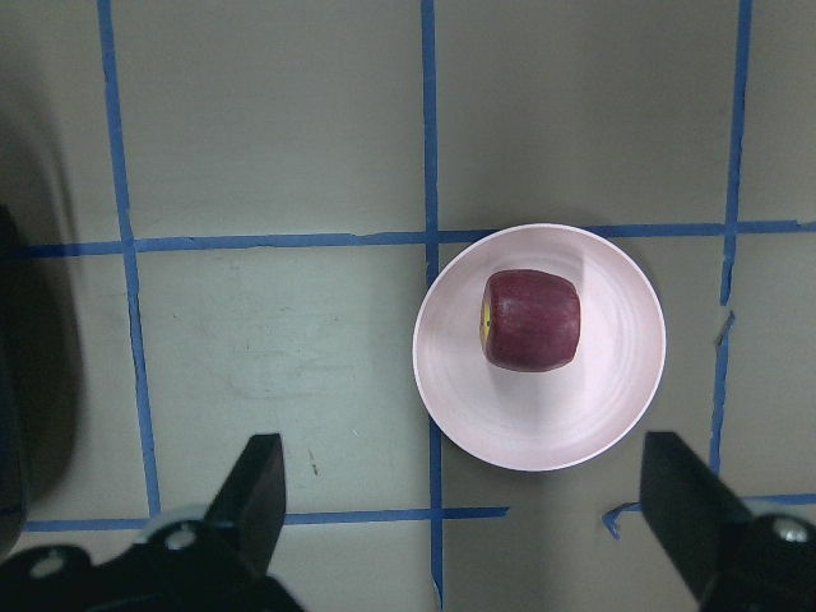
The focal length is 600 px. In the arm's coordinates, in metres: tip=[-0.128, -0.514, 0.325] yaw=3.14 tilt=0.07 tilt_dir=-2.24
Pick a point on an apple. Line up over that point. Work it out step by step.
Apple: pixel (531, 321)
Where the gripper would land: (425, 297)
Offset right in the image ≈ 0.070 m
Offset up in the image ≈ -0.011 m
Image right, in the arm's axes = (cos(yaw), sin(yaw)) = (cos(3.14), sin(3.14)) = (-1.000, 0.002)
Image up, in the arm's axes = (-sin(yaw), cos(yaw)) = (-0.002, -1.000)
Move = offset right × image right + offset up × image up = 0.070 × (-1.000, 0.002) + (-0.011) × (-0.002, -1.000) = (-0.070, 0.011) m
Target = tip + move = (-0.128, -0.514) + (-0.070, 0.011) = (-0.198, -0.503) m
Length of the move = √((-0.070)² + 0.011²) = 0.071 m
Lined up to begin with (within 0.02 m)? 0.071 ≥ 0.02, so no
